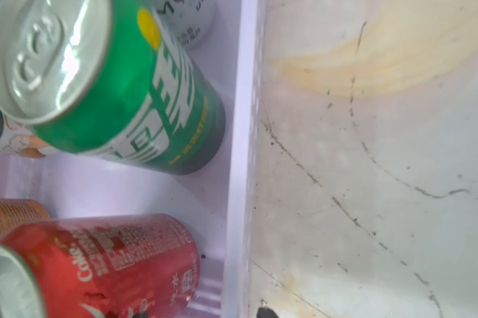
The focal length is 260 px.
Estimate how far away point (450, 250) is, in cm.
13.4
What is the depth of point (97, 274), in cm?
9.1
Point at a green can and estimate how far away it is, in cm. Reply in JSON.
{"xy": [92, 74], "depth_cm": 7.6}
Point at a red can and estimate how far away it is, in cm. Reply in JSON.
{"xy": [37, 298], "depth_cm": 7.6}
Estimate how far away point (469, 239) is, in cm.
13.2
